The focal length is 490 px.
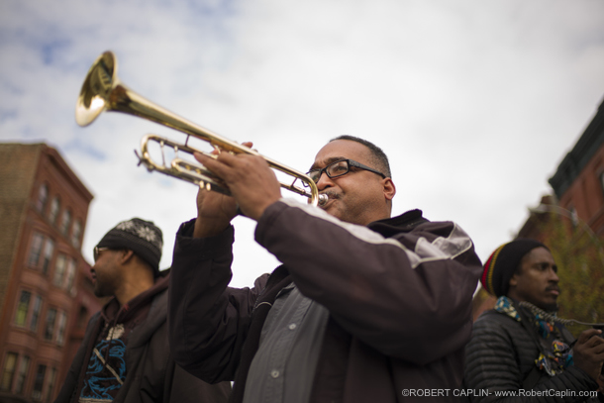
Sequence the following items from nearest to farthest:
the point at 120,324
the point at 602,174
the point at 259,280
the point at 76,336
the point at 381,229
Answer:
the point at 381,229 → the point at 259,280 → the point at 120,324 → the point at 602,174 → the point at 76,336

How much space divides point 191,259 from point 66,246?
34913 millimetres

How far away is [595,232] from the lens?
23.6m

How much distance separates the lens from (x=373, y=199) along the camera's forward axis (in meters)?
2.98

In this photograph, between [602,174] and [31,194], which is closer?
[602,174]

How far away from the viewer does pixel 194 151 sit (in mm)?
2332

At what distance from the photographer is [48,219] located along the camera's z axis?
103ft

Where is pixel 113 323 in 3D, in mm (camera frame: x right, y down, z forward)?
(-1558, 1006, 4027)

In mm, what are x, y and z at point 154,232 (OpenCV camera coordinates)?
(-1473, 308, 4887)

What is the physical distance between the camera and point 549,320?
3764 millimetres

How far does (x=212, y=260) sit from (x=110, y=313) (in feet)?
7.86

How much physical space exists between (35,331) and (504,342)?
108ft

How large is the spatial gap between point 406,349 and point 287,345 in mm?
521

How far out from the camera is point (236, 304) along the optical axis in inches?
108

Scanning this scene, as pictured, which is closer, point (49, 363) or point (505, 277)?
point (505, 277)

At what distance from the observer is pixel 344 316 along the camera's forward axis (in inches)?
68.5

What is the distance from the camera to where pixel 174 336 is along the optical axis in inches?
94.5

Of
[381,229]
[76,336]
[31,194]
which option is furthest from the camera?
[76,336]

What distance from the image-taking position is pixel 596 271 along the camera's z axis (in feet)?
50.1

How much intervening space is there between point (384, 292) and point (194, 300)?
1057 millimetres

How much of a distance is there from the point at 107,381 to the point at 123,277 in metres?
1.14

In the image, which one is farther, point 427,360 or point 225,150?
point 225,150

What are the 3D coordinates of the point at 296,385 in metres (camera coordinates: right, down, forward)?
(-0.02, 0.70, 1.86)
